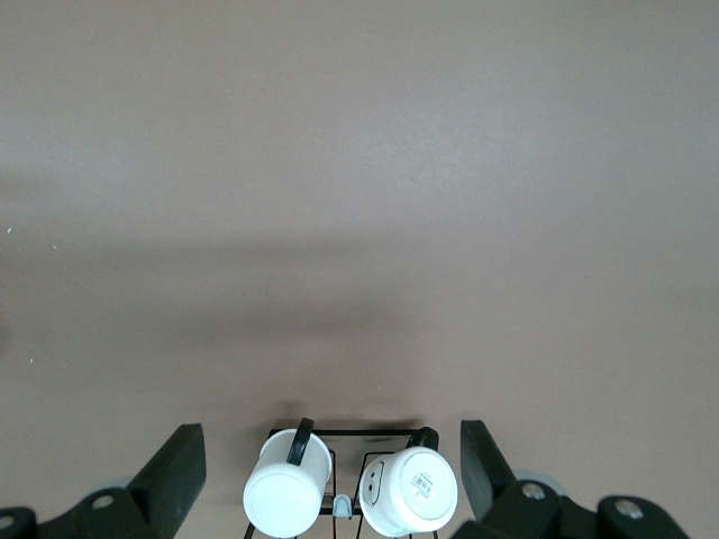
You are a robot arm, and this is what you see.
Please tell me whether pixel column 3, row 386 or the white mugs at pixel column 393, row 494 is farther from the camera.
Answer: pixel column 3, row 386
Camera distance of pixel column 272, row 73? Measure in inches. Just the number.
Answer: 21.1
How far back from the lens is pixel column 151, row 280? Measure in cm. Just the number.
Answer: 58.9
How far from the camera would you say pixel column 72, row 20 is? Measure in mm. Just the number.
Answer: 530
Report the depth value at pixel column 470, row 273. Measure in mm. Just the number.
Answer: 575
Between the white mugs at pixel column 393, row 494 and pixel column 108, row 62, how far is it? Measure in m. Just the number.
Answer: 0.614
